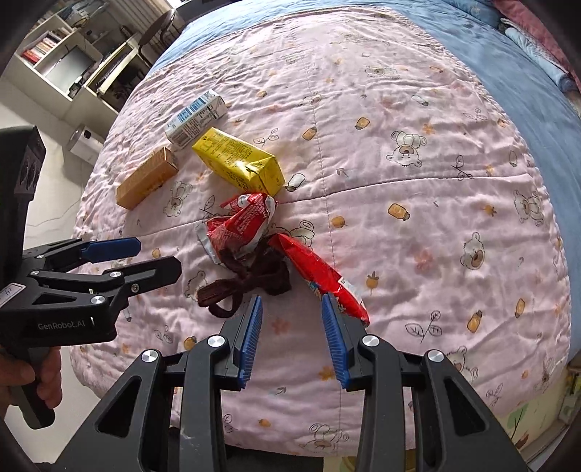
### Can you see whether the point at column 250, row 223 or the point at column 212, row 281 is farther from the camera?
The point at column 212, row 281.

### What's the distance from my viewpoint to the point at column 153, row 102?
Approx. 17.4 inches.

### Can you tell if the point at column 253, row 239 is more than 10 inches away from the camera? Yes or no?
No.

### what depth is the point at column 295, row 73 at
Approx. 12.3 inches.

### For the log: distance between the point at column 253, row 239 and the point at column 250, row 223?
Approx. 0.6 inches.

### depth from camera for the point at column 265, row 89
Approx. 12.5 inches.

